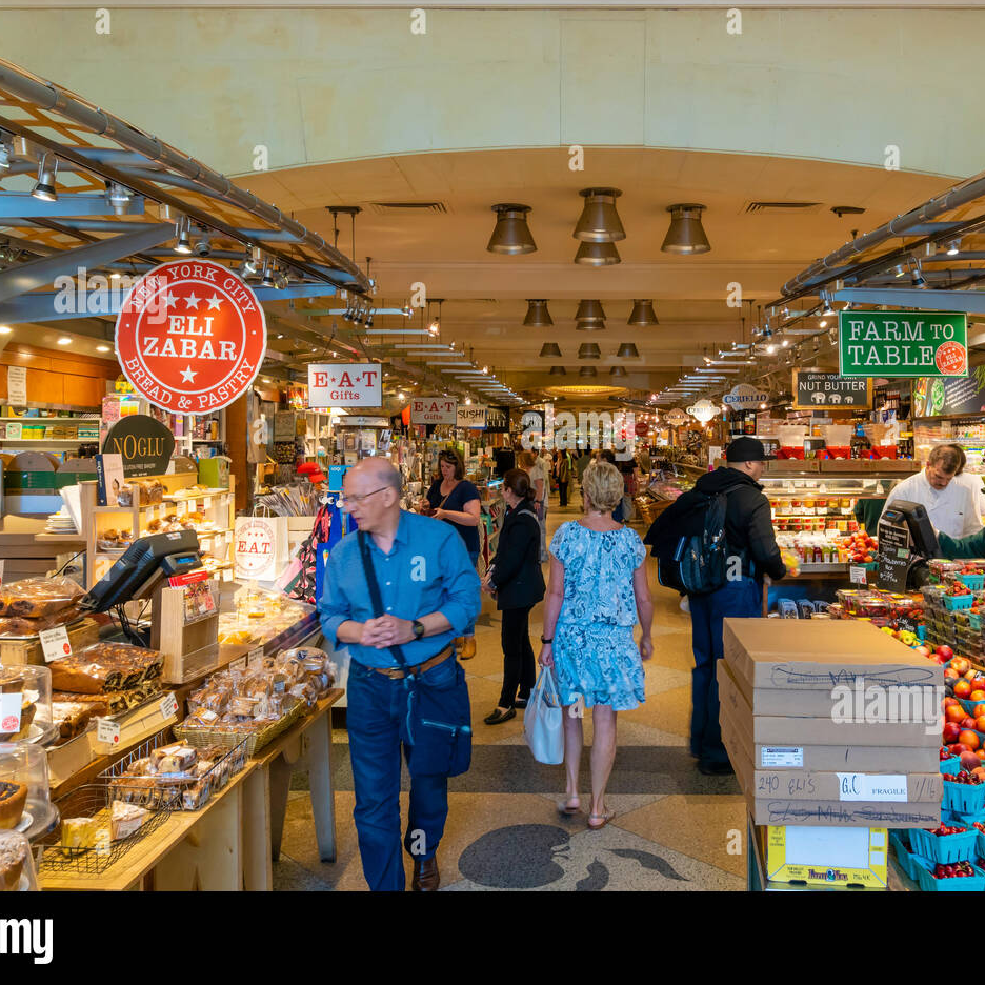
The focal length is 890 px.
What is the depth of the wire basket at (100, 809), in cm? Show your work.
Endpoints: (38, 867), (169, 809)
True size ~ 38.4 cm
Size in pixels = sqrt((169 - 38)**2 + (867 - 809)**2) = 143 px
Distance = focal length * true size / size in pixels = 890 * 38.4 / 143 = 239.0 cm
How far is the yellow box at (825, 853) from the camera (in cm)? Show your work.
Endpoints: (765, 856), (887, 857)
True size ~ 32.6 cm
Size in pixels = sqrt((887 - 765)**2 + (857 - 856)**2) = 122 px
Distance = focal length * true size / size in pixels = 890 * 32.6 / 122 = 237.8 cm
